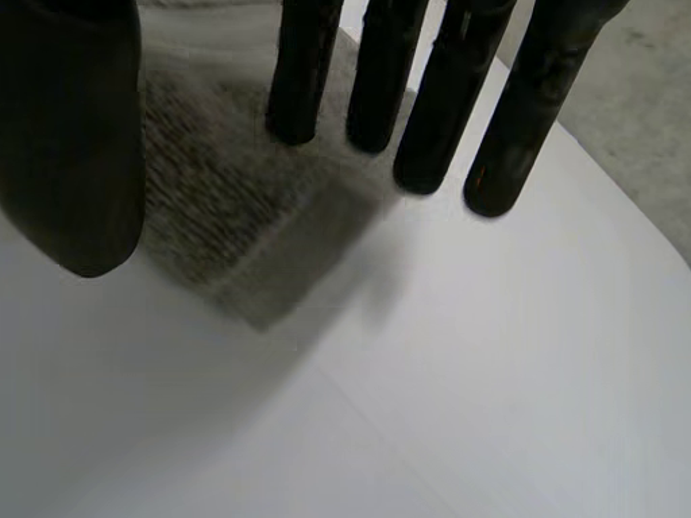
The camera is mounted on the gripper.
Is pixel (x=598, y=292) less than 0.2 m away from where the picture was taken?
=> no
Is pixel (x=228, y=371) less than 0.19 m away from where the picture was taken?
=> yes
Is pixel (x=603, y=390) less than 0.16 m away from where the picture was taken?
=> no
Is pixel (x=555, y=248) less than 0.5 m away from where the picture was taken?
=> yes
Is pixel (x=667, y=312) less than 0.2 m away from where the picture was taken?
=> no
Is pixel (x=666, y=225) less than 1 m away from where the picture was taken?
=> yes
